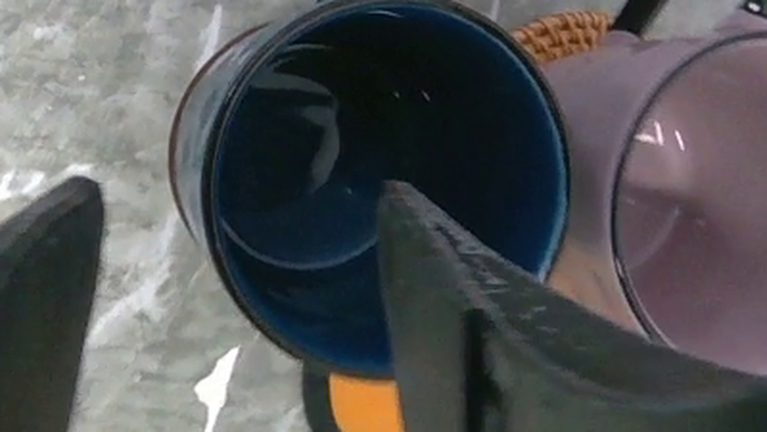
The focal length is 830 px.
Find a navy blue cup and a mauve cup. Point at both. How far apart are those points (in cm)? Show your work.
Navy blue cup: at (372, 91), depth ≈ 26.7 cm
Mauve cup: at (739, 216), depth ≈ 26.1 cm
Offset in the image plane ≈ 12.2 cm
Depth offset = 26.7 - 26.1 = 0.6 cm
Straight-line distance = √(offset in the image plane² + depth offset²) = √(12.2² + 0.6²) = 12.2 cm
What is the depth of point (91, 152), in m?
0.265
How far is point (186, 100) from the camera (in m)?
0.260
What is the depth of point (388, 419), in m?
0.283
